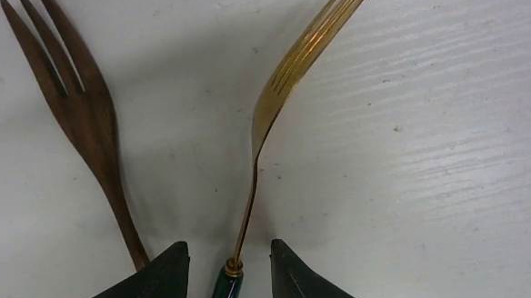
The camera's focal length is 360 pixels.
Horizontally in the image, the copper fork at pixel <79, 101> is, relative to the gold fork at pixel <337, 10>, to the left.
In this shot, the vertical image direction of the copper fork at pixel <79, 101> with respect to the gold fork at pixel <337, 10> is down.
